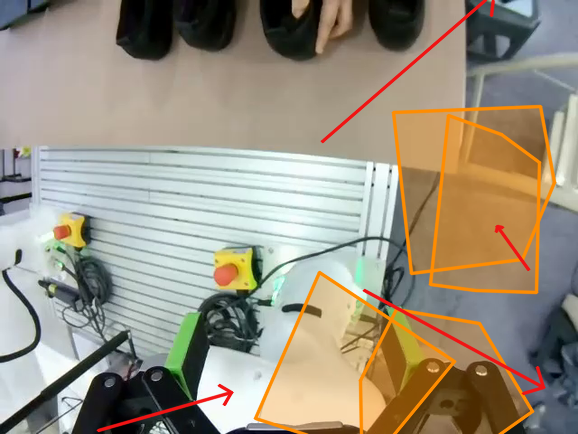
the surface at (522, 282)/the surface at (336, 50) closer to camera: The surface at (336, 50).
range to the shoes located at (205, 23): 38.0 cm.
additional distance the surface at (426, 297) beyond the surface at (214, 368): 108.0 cm.
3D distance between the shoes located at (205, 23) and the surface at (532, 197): 146.2 cm.
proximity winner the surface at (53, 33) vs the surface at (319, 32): The surface at (319, 32).
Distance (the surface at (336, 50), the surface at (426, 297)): 126.3 cm.
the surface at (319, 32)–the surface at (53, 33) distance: 65.0 cm.
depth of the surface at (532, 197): 119.6 cm.
